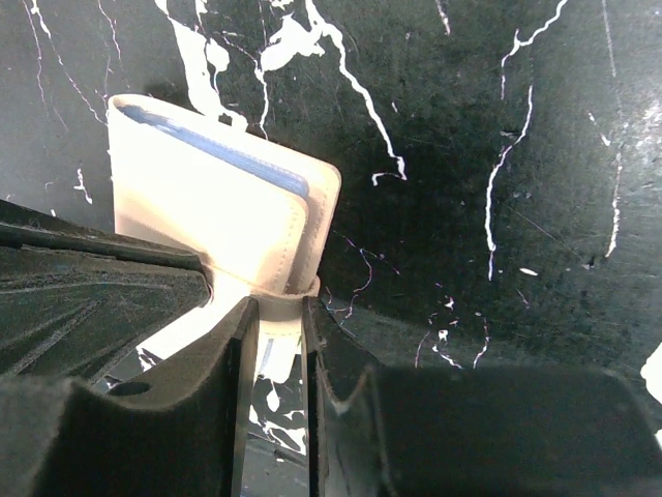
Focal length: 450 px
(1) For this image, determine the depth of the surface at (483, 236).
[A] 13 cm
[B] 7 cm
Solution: A
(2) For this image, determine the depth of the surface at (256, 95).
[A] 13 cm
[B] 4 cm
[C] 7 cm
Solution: A
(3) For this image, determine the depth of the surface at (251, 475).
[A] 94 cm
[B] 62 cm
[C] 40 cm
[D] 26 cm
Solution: D
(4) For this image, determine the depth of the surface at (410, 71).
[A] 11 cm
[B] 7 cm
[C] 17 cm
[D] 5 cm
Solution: A
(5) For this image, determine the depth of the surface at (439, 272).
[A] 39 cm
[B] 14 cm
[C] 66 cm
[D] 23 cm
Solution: B
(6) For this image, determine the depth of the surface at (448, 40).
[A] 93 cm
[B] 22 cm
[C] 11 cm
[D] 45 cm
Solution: C
